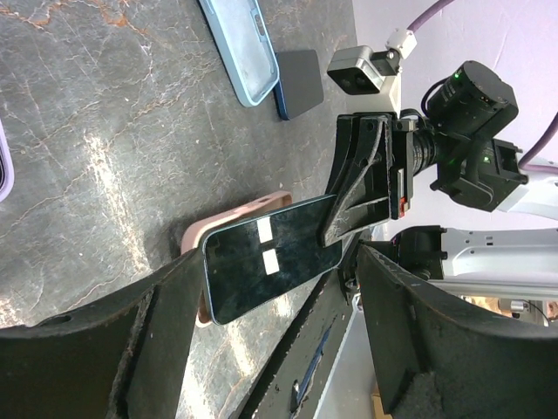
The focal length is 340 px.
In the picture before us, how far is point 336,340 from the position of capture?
50.8 centimetres

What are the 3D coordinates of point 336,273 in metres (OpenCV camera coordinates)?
(0.082, 0.097, 0.530)

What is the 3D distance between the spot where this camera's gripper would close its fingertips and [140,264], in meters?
0.102

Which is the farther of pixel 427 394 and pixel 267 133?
pixel 267 133

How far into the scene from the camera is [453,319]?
0.072m

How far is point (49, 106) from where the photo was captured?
6.34 inches

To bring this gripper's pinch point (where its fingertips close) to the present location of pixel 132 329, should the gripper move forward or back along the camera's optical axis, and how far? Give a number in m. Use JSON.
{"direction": "back", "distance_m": 0.069}

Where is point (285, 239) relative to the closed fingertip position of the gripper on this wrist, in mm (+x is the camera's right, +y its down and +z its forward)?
(3, 5, 129)

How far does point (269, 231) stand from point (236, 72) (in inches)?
5.41

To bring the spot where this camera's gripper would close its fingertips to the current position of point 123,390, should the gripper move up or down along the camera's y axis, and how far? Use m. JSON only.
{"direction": "down", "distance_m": 0.021}

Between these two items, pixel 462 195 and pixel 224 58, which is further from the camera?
pixel 462 195

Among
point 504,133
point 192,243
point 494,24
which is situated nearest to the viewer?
point 192,243

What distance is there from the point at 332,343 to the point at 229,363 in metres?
0.249

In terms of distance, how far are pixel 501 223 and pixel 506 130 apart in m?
0.232

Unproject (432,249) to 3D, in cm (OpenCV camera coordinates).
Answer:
(23.2, 6.0, 53.5)

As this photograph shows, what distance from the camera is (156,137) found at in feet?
0.721

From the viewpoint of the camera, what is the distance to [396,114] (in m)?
0.309

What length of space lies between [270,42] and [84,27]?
198 mm

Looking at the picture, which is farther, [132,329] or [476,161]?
[476,161]

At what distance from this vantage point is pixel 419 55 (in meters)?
0.712

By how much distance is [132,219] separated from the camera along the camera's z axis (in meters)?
0.201

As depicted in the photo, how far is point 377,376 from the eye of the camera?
11.7 cm

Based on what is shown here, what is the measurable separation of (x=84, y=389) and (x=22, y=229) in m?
0.119

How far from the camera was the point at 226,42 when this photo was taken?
0.272 m

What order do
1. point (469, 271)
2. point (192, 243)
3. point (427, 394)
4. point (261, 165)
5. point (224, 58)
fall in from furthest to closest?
point (469, 271)
point (261, 165)
point (224, 58)
point (192, 243)
point (427, 394)

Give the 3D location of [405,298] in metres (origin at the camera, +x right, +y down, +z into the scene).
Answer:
(0.032, 0.023, 0.091)

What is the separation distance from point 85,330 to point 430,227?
1.886 feet
